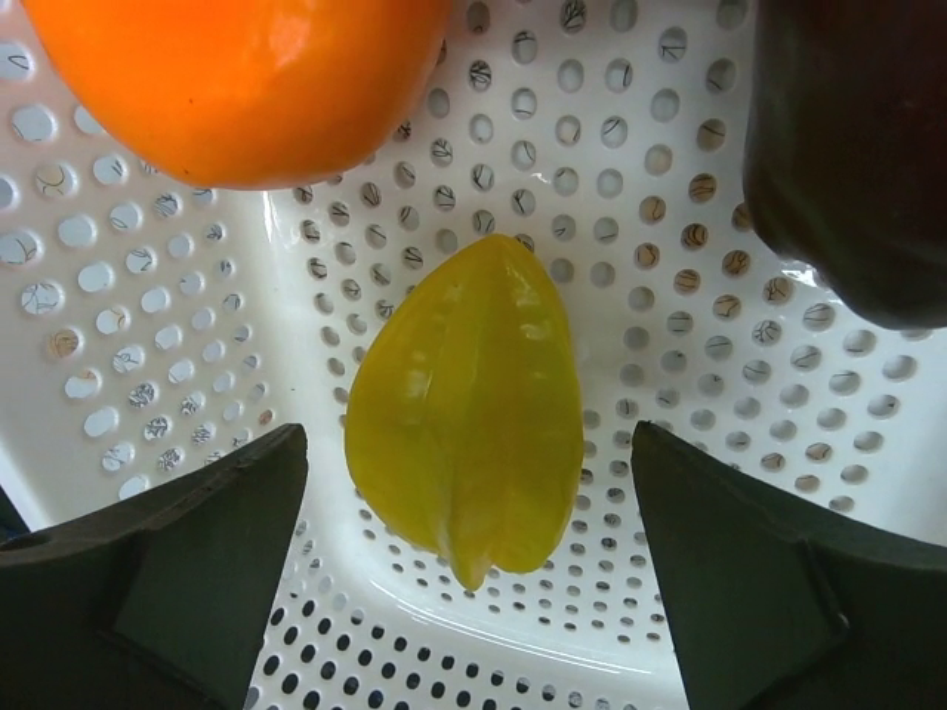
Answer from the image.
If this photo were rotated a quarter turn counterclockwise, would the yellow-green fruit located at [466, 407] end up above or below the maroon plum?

below

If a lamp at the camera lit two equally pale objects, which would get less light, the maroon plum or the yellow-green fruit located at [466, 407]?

the yellow-green fruit

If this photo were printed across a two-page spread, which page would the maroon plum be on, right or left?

right

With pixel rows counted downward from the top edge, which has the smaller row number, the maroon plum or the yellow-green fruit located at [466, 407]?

the maroon plum

